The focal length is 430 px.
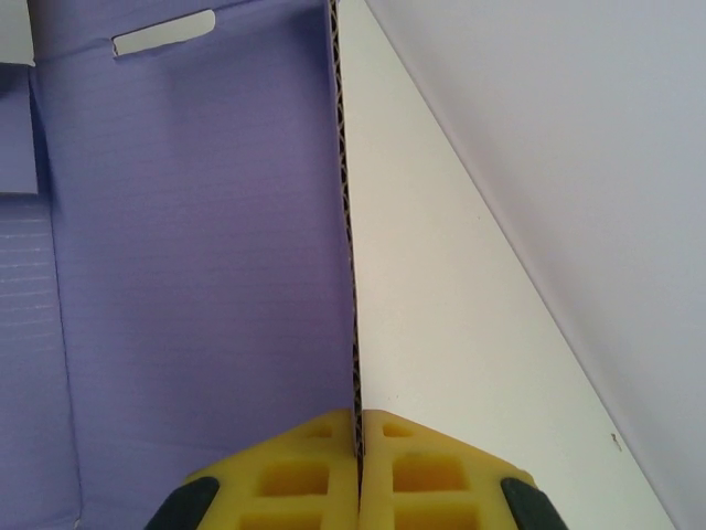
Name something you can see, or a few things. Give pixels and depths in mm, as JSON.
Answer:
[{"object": "paper box", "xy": [199, 276], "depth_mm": 101}]

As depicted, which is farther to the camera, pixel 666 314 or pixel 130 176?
pixel 666 314

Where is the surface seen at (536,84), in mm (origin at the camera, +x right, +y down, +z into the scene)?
(199, -198, 470)

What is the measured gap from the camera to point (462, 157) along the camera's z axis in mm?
515

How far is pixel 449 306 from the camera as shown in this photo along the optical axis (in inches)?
13.37

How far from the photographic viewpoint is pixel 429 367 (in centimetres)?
29.3

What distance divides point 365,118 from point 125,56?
299 millimetres

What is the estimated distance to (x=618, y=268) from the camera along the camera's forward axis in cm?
46.0

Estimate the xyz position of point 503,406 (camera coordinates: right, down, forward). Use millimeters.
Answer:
(112, 108, 325)

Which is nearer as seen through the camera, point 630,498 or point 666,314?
point 630,498

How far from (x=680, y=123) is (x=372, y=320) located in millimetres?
354

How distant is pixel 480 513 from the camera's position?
57 millimetres

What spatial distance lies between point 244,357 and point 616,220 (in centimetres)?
46.8

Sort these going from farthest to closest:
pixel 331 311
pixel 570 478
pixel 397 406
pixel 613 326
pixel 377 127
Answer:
pixel 613 326
pixel 377 127
pixel 570 478
pixel 397 406
pixel 331 311

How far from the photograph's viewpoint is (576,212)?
47.5 centimetres

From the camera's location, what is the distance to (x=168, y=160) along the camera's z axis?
10.4 cm

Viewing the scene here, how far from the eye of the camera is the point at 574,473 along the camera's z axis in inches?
13.45

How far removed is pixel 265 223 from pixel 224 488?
0.182 feet
